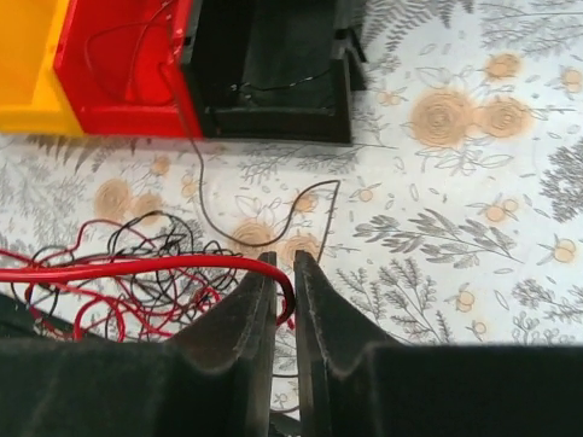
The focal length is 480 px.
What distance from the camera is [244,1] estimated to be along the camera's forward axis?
1.270 ft

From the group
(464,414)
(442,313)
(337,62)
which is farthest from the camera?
(442,313)

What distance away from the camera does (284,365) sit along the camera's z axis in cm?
34.8

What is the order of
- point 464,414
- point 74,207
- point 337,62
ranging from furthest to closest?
1. point 74,207
2. point 337,62
3. point 464,414

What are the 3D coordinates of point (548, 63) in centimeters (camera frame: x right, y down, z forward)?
(17.8, -10.7, 32.2)

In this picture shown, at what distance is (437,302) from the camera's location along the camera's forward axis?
1.051 ft

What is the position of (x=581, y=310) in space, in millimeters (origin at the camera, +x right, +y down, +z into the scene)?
(178, 57, 291)

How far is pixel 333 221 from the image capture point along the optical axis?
0.354 m

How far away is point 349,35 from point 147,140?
0.712ft

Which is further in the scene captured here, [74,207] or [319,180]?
[74,207]

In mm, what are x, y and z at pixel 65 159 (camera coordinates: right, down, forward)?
(-219, -57, 456)

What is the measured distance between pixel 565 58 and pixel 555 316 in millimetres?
174

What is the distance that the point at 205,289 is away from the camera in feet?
1.248

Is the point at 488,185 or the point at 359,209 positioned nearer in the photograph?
the point at 488,185

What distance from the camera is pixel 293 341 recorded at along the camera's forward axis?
1.148ft

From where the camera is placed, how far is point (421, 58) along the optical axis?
0.354 metres

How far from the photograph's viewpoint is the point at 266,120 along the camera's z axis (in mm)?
342

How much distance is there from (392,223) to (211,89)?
0.549 feet

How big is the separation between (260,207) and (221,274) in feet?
0.203

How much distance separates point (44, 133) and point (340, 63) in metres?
0.300

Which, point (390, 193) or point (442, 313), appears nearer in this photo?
point (442, 313)

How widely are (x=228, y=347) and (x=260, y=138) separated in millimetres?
288

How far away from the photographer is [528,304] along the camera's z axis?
30.2cm
